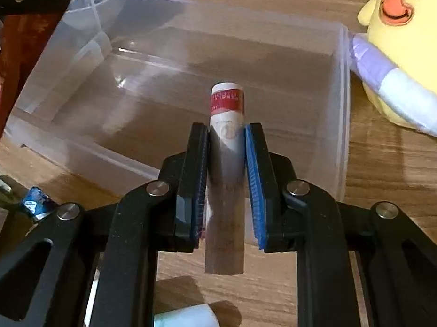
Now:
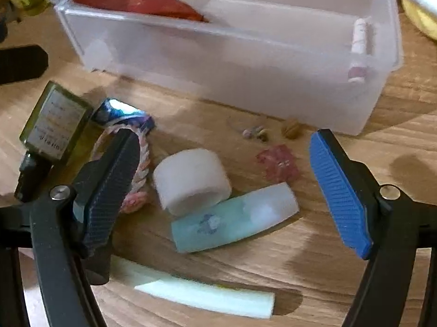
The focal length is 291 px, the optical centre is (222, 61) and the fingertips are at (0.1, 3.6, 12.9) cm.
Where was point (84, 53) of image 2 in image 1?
[10, 131]
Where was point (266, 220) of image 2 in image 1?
out of view
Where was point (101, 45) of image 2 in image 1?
[25, 124]
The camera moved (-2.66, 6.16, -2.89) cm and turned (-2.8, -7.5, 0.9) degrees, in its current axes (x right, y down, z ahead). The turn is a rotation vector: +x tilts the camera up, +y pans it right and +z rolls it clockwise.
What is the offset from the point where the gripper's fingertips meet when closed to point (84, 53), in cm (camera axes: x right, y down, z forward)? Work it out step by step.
In image 1: (10, 131)
Lens distortion: too large to triangulate
Depth ≈ 25.8 cm
Right of the camera ≈ -13.3 cm
Down from the camera ≈ -0.8 cm
From the fingertips = (right, down, depth) - fingertips = (-13.3, -0.8, 25.8) - (0.1, 3.6, 12.9) = (-13.4, -4.4, 12.9) cm
Is that point where the fingertips would close? no
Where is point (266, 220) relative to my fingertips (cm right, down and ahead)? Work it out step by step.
In image 1: out of view, so can't triangulate
Depth ≈ 14.1 cm
Right of the camera ≈ 2.4 cm
Down from the camera ≈ 8.7 cm
From the fingertips = (right, down, depth) - fingertips = (2.4, 8.7, 14.1) - (0.1, 3.6, 12.9) = (2.3, 5.1, 1.2) cm
Is that point where the fingertips would close? no
